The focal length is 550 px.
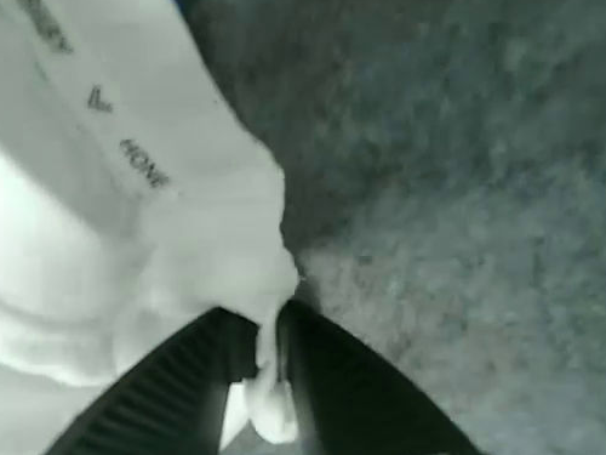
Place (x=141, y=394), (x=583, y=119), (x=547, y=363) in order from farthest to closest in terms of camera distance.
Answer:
(x=547, y=363), (x=583, y=119), (x=141, y=394)

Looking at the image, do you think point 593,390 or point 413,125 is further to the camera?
point 593,390

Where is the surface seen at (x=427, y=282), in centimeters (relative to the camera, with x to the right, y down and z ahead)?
(3.2, 1.4, 14.3)

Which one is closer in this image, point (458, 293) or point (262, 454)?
point (458, 293)

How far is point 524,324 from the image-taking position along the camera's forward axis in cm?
14.6

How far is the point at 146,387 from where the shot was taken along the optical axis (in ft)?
0.353

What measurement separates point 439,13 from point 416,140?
28 millimetres

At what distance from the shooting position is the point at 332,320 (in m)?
0.136

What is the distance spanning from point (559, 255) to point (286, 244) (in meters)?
0.069

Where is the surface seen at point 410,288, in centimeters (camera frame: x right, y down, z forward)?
(2.8, 1.6, 14.4)

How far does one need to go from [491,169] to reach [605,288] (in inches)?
1.72

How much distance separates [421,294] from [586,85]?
0.062m

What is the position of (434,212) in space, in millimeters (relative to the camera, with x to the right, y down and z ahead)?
(33, -4, 136)

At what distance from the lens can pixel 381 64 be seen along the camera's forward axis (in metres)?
0.124

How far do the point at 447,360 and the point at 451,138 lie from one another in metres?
0.061

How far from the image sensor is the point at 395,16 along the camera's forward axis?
12.1cm

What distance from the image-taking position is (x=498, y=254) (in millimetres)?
139

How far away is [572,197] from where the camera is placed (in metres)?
0.133

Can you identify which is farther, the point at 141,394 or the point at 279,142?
the point at 279,142

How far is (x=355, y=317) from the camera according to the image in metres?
0.148

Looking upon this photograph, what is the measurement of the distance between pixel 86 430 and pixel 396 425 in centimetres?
5.4

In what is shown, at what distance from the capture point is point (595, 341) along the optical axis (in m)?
0.146

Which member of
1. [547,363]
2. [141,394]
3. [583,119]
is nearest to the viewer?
[141,394]
